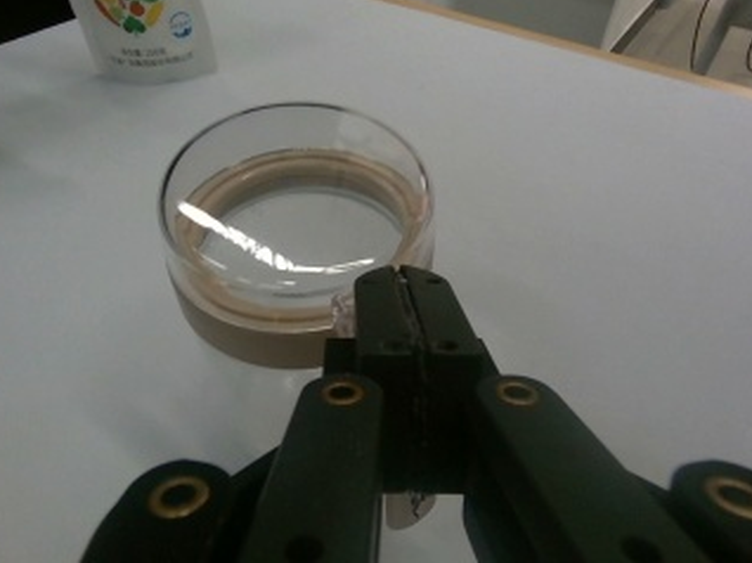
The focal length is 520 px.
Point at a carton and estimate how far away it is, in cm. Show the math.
Location: (143, 36)
Edge pixels: (86, 40), (209, 40)
Apparent size = 209 − 86 = 123 px
Actual size ≈ 9.4 cm
Distance from the camera = focal length × actual size ÷ apparent size = 520 × 9.4 ÷ 123 = 39.7 cm
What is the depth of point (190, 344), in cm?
24.0
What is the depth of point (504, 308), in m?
0.251
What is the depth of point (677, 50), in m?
1.848
